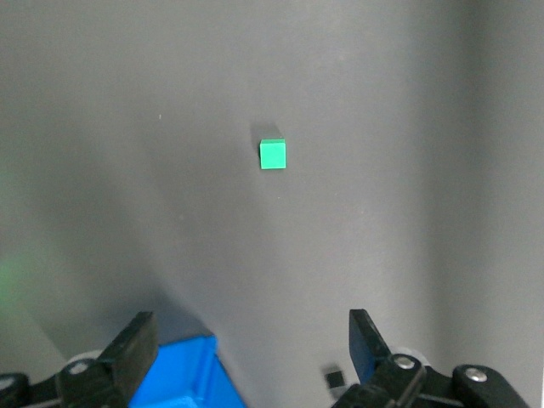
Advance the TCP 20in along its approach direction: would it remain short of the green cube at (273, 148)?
No.
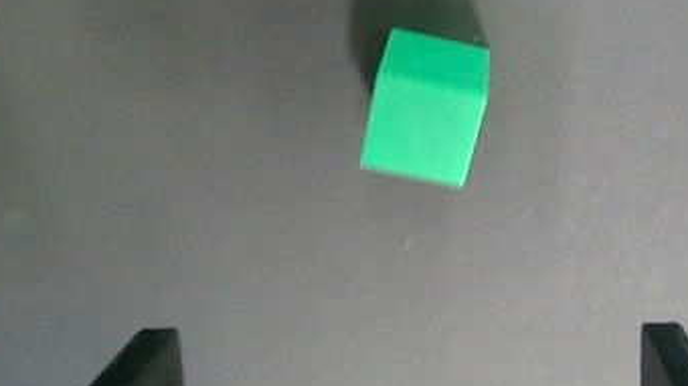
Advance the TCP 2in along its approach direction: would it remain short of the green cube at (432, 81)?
Yes.
